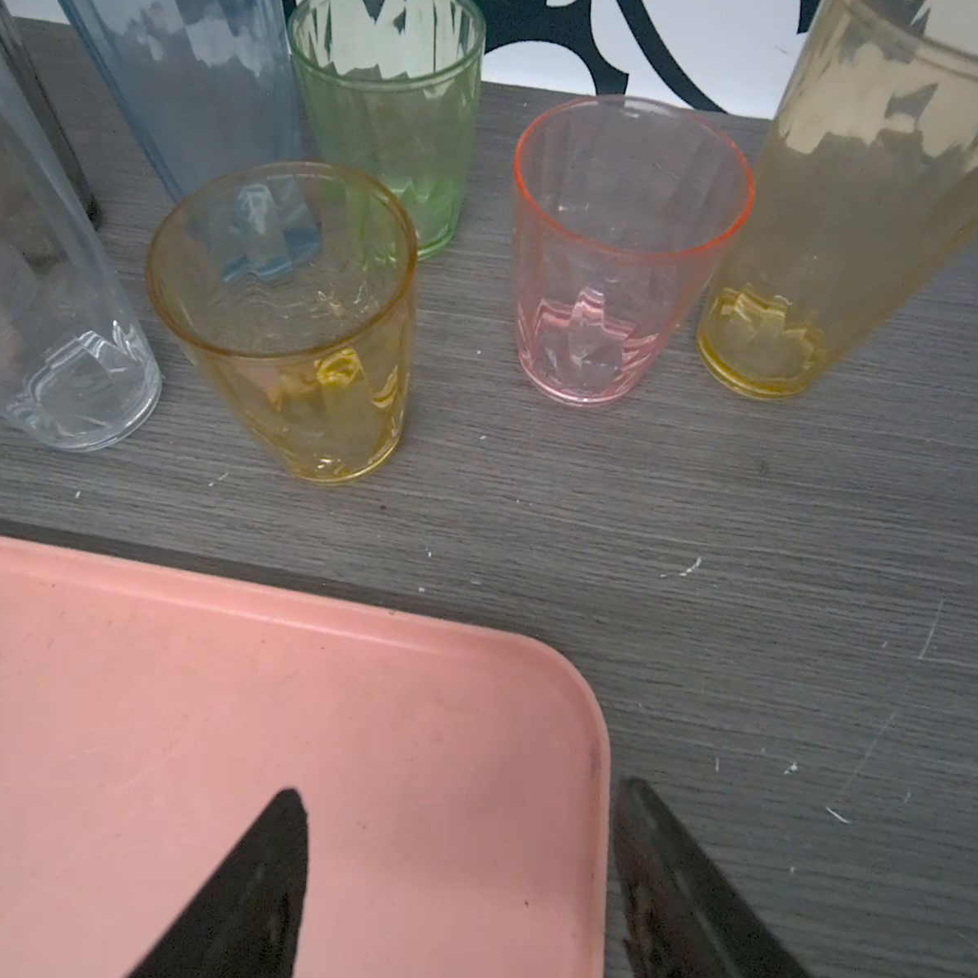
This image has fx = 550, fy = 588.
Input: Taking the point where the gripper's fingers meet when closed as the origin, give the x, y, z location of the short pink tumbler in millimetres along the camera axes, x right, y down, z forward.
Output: (51, -114, 104)
